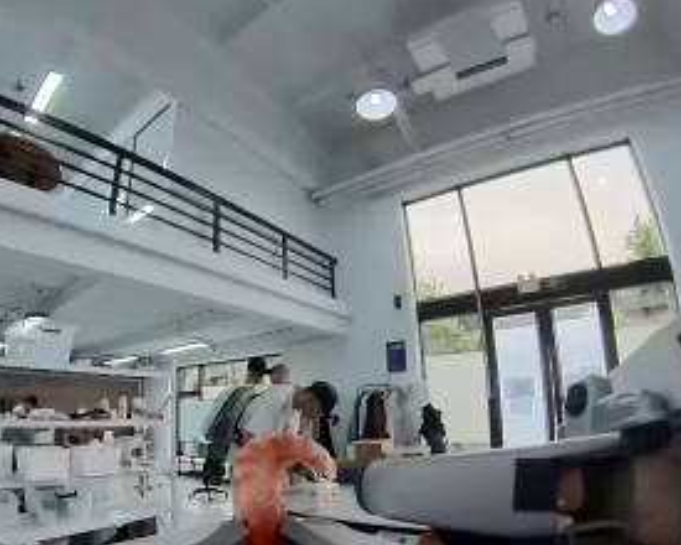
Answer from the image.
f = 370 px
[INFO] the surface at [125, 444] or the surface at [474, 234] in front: The surface at [125, 444].
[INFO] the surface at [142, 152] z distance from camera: 4.35 m.
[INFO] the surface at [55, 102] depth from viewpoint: 4.33 m.
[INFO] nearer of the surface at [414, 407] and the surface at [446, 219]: The surface at [414, 407].
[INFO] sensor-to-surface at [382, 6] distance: 4.37 m.
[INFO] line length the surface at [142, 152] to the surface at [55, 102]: 1.78 m.
